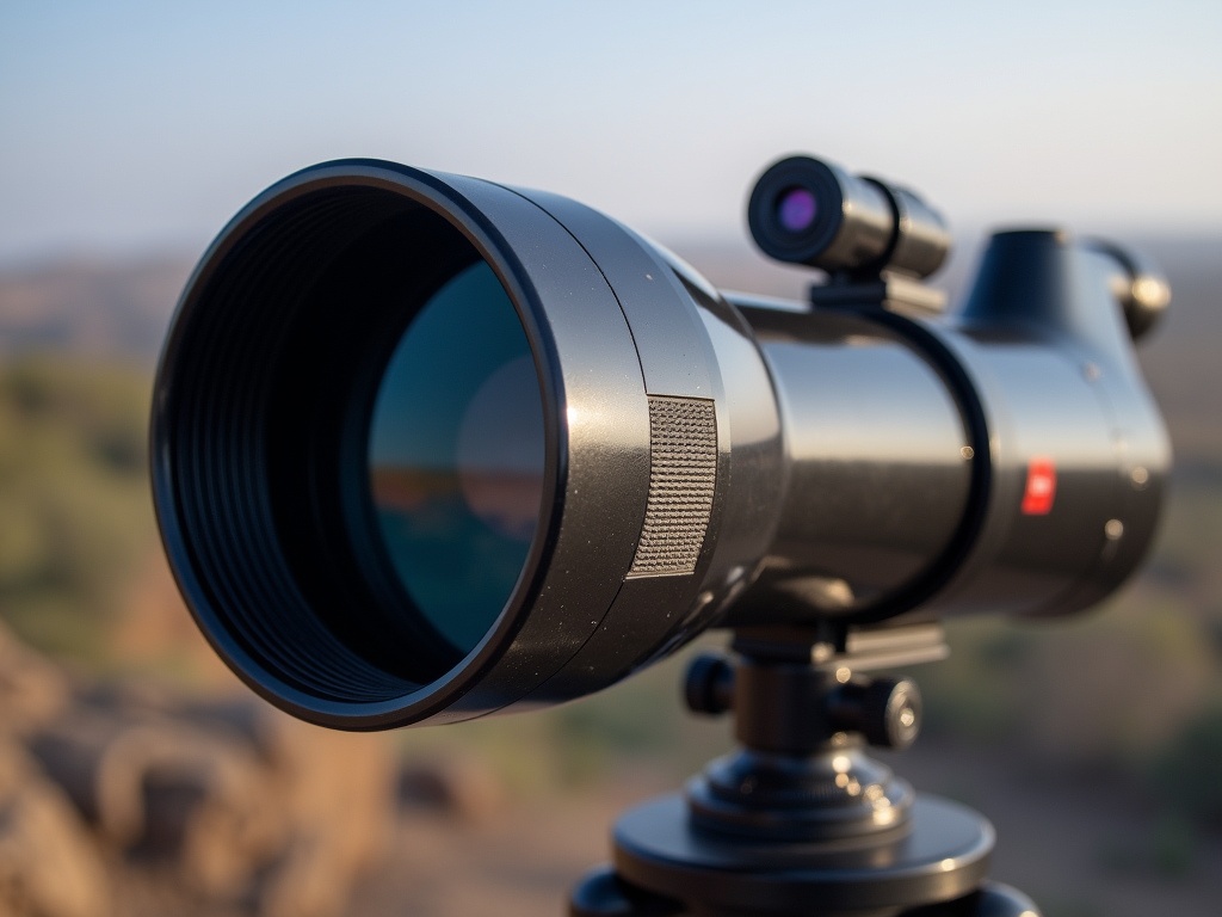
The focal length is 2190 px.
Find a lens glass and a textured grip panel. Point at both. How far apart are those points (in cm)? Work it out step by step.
Lens glass: at (461, 456), depth ≈ 43.0 cm
Textured grip panel: at (677, 486), depth ≈ 38.2 cm
Gap across the image ≈ 4.1 cm
Depth gap = 43.0 - 38.2 = 4.8 cm
Distance = √(gap across the image² + depth gap²) = √(4.1² + 4.8²) = 6.3 cm
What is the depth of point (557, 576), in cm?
35.9
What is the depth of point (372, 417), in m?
0.446
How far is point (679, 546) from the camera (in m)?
0.386
